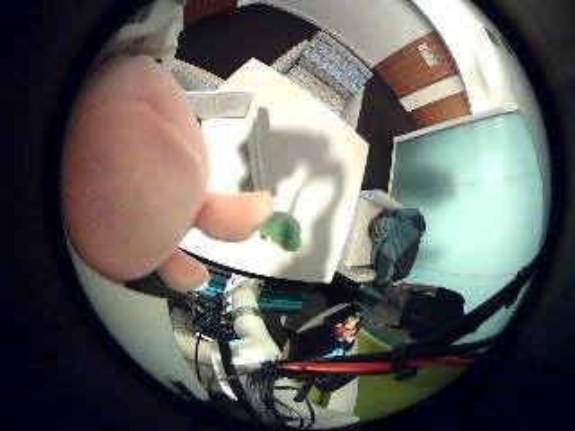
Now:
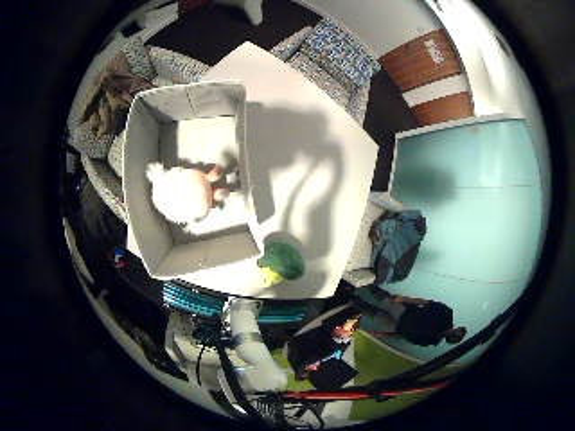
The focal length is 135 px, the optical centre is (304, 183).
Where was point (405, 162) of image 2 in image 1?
[404, 164]
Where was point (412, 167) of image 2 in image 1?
[411, 169]
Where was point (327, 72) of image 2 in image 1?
[323, 82]
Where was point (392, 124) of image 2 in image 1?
[390, 129]
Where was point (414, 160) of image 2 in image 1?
[413, 162]
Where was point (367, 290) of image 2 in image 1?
[368, 286]
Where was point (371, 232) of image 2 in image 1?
[369, 230]
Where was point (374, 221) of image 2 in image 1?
[372, 219]
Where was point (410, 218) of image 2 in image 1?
[409, 215]
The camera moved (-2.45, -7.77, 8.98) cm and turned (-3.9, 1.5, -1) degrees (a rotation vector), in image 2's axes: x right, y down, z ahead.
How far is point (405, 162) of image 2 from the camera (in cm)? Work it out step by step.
Same point in image 1: (404, 164)
Lens distortion: too large to triangulate
Depth ~ 203.4 cm
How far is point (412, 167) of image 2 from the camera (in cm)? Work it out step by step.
Same point in image 1: (411, 169)
Lens distortion: too large to triangulate
Depth ~ 188.1 cm
